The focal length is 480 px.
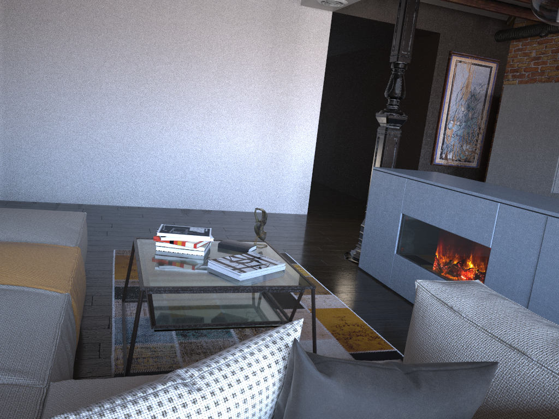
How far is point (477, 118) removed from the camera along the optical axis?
21.3 ft

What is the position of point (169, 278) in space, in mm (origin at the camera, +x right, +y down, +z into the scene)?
(-468, 280, 2060)

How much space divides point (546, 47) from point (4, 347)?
21.5ft

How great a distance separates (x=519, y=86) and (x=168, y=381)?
18.7 ft

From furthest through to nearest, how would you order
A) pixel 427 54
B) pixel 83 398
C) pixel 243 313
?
pixel 427 54 > pixel 243 313 > pixel 83 398

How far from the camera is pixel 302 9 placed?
5.51 metres

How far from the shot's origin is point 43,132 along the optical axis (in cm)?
495

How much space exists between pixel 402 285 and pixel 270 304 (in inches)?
50.5

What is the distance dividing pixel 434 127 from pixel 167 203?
3.59 m

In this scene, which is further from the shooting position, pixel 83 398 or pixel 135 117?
pixel 135 117

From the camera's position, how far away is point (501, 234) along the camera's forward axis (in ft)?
8.35

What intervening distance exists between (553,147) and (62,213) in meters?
4.63

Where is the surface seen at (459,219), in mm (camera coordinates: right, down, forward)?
(1058, 41, 2848)

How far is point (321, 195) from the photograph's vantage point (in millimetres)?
7895

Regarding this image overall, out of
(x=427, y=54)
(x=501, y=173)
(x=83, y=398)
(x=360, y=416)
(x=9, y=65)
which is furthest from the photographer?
(x=427, y=54)

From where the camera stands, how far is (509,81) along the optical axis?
21.2 ft

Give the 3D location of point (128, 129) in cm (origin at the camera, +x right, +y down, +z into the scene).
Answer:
(-162, -90, 519)

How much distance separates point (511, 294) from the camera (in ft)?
8.08

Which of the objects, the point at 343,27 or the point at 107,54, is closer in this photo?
the point at 107,54

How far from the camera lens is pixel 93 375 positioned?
2.01 meters

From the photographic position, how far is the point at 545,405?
1067 millimetres

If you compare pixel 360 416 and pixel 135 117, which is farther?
pixel 135 117

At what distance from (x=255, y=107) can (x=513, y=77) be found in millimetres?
3514
